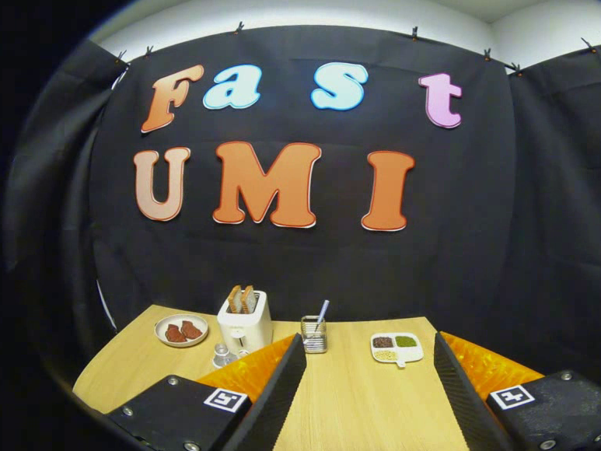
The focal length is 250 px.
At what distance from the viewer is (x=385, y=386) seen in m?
0.496

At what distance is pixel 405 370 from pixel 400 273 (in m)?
0.401

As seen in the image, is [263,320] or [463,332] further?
[463,332]

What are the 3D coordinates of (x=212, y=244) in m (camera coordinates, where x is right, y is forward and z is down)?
(-0.333, 0.917, 0.076)

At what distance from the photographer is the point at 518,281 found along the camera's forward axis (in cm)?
69.7

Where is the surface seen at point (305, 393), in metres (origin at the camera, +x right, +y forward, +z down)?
(-0.021, 0.501, 0.469)

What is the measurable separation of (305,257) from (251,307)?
27.1 cm

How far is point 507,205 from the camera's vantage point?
765 millimetres

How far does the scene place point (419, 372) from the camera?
0.528 meters

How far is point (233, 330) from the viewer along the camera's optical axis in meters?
0.602

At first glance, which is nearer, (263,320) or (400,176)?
(263,320)

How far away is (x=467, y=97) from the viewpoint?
747 millimetres

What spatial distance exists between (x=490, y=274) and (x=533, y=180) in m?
0.485

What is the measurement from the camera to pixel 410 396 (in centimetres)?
44.3

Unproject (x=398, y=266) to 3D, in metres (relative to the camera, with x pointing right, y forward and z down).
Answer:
(0.339, 0.835, 0.166)

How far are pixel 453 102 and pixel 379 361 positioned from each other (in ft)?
3.588

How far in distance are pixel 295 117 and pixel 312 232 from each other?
0.468 m

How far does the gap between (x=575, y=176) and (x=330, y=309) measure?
108.3 centimetres

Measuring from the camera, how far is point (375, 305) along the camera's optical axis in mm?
860

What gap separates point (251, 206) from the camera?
0.872 m
